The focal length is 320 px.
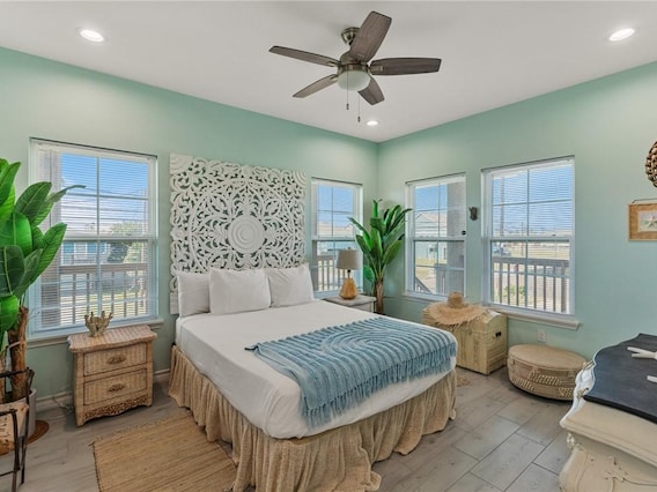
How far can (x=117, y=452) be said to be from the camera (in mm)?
2170

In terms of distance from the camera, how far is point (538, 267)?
343cm

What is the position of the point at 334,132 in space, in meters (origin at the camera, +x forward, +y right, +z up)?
(4.53, 0.10, 1.59)

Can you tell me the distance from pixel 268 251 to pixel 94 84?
7.34 ft

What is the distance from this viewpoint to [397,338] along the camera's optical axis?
7.54 feet

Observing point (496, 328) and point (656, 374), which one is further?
point (496, 328)

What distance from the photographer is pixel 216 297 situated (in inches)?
122

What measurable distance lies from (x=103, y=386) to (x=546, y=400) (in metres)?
3.67

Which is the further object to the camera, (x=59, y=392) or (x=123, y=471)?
(x=59, y=392)

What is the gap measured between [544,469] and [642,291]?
5.99 feet

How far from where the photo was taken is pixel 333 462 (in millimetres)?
1826

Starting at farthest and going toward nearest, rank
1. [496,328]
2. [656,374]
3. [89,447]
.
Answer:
1. [496,328]
2. [89,447]
3. [656,374]

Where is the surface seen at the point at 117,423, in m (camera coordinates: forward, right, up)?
(2.52, -1.61, -1.36)

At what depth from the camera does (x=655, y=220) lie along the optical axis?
2.63 meters

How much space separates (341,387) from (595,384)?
114cm

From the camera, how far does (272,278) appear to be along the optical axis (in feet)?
11.7

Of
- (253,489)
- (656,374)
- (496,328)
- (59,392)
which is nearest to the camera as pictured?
(656,374)

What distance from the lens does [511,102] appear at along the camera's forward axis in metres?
3.48

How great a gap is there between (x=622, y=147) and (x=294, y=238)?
11.0ft

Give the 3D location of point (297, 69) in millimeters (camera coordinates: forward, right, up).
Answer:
(2839, -263, 1539)

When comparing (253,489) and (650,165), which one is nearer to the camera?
(650,165)

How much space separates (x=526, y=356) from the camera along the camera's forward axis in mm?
2969

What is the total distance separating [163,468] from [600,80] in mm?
4614
